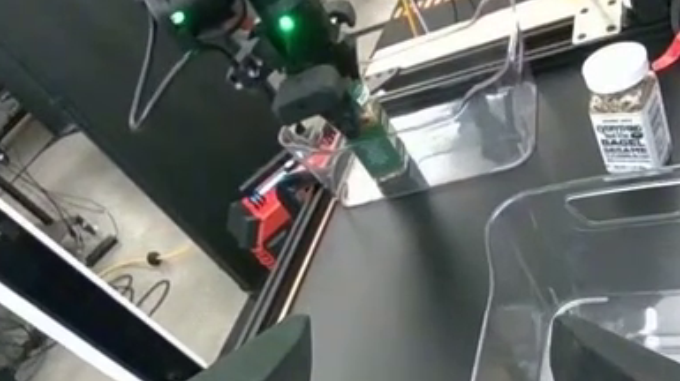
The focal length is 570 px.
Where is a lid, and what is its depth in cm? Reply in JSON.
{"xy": [617, 66], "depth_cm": 41.4}
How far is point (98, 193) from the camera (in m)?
3.529
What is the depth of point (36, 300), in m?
1.212
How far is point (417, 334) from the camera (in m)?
0.482
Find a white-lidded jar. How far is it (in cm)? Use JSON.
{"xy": [626, 106], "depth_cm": 41.8}
